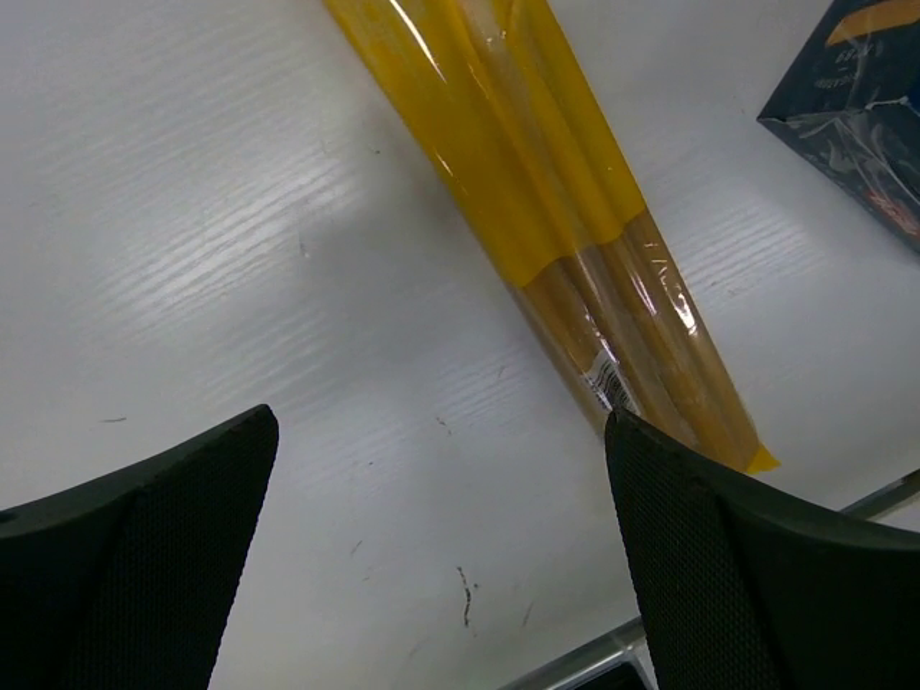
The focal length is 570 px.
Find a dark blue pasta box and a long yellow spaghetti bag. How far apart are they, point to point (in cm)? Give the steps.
Dark blue pasta box: pixel (844, 107), depth ≈ 20.2 cm
Long yellow spaghetti bag: pixel (480, 75), depth ≈ 19.9 cm
Gap in the image plane ≈ 13.2 cm
Depth gap = 20.2 − 19.9 = 0.3 cm
Straight-line distance = √(gap in the image plane² + depth gap²) = √(13.2² + 0.3²) = 13.2 cm
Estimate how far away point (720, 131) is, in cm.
24.9
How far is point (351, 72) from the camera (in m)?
0.222
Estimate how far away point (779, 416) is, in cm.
29.8
